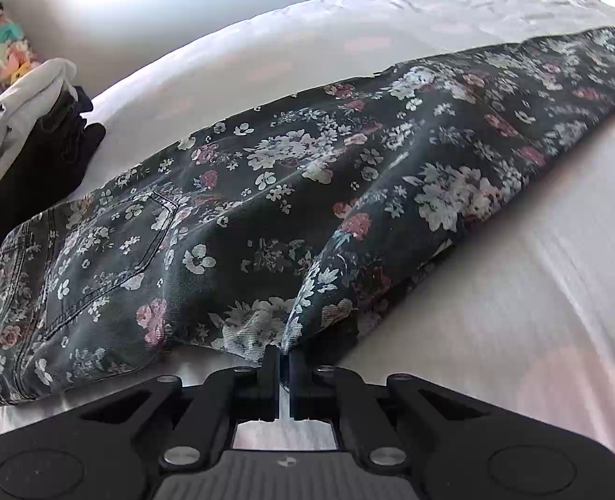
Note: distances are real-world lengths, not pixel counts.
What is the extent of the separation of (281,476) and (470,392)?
117 mm

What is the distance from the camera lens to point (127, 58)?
1.547m

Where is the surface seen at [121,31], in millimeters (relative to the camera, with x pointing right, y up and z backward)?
(-991, 1223, -1427)

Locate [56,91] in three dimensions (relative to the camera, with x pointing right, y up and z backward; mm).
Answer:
(-418, 278, -427)

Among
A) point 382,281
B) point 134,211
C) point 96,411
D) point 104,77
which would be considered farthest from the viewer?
point 104,77

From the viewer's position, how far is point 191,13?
1.464 m

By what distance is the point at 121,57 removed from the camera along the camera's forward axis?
1.534m

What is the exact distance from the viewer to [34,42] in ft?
4.155

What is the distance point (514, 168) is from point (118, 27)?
2046 mm

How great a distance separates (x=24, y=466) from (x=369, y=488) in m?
0.065

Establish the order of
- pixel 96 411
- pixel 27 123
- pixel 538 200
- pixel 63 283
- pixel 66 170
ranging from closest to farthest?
pixel 96 411 < pixel 538 200 < pixel 63 283 < pixel 27 123 < pixel 66 170

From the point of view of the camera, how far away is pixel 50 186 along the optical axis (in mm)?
406

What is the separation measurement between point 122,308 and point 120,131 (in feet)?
1.420

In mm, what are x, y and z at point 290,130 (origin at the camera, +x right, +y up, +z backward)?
(-14, 105, -294)

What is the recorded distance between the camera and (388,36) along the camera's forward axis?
18.33 inches

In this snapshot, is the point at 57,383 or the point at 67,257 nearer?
the point at 57,383

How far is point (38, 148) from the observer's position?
36.7cm

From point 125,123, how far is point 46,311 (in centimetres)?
42.8

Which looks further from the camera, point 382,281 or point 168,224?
point 168,224

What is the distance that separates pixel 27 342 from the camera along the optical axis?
20.0 cm

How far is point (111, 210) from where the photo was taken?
279 mm

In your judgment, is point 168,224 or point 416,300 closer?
point 416,300

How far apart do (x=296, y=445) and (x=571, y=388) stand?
0.136 m
